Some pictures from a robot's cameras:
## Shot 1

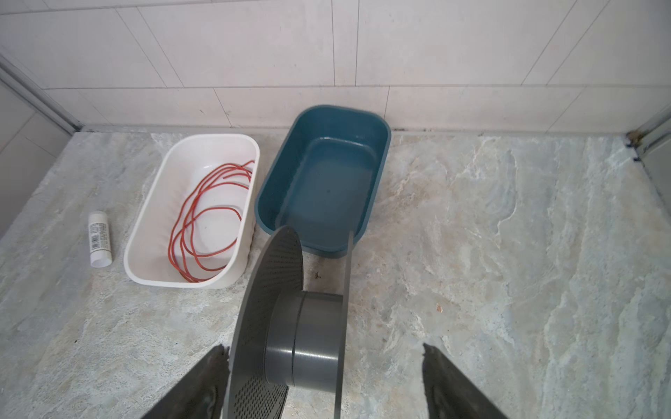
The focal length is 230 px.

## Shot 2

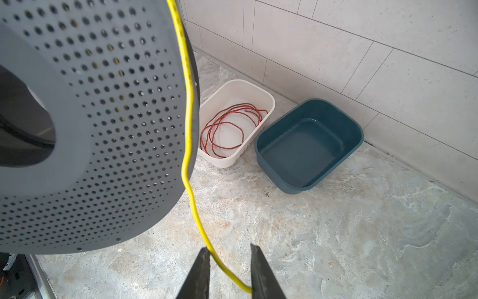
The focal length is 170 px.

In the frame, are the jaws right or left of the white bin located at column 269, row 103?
Left

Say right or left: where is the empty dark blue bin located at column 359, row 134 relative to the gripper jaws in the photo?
Right

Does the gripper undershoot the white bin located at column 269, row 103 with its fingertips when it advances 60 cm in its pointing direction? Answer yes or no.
No

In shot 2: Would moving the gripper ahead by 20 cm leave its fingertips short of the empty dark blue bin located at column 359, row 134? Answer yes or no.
Yes

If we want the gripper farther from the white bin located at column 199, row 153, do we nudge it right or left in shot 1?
Right

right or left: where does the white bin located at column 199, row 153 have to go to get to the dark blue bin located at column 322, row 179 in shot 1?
Right

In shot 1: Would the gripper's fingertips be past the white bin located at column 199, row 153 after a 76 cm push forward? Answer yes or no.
Yes

